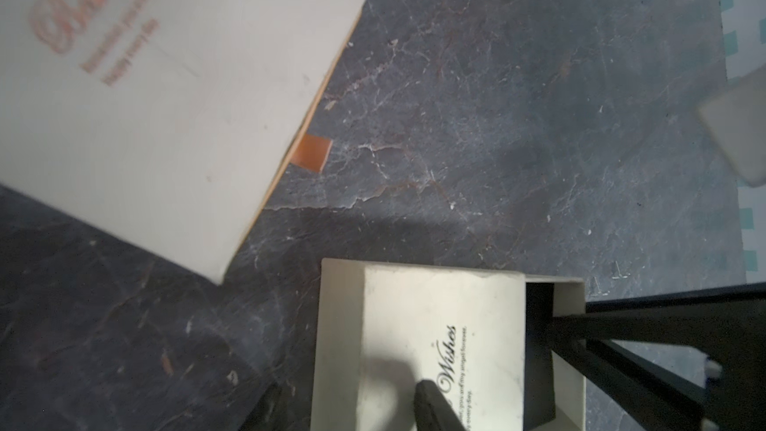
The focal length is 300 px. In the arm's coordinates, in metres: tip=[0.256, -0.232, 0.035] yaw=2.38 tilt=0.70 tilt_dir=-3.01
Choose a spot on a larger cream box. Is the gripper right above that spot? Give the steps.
Larger cream box: pixel (126, 106)
Where the gripper would land: (347, 401)
Error right in the image ~ -0.058 m
Error up in the image ~ 0.074 m
Image right, in the arm's axes = (cos(yaw), sin(yaw)) = (cos(2.38), sin(2.38)) = (-0.724, 0.690)
Image up, in the arm's axes = (-sin(yaw), cos(yaw)) = (-0.690, -0.724)
Move = error right * image right + error up * image up = -0.058 * (-0.724, 0.690) + 0.074 * (-0.690, -0.724) = (-0.009, -0.094) m
New position = tip + move = (0.256, -0.232) + (-0.009, -0.094) = (0.247, -0.326) m
Distance to move = sqrt((-0.009)**2 + (-0.094)**2) = 0.094 m
Lined up (within 0.02 m)? 0.094 >= 0.02, so no
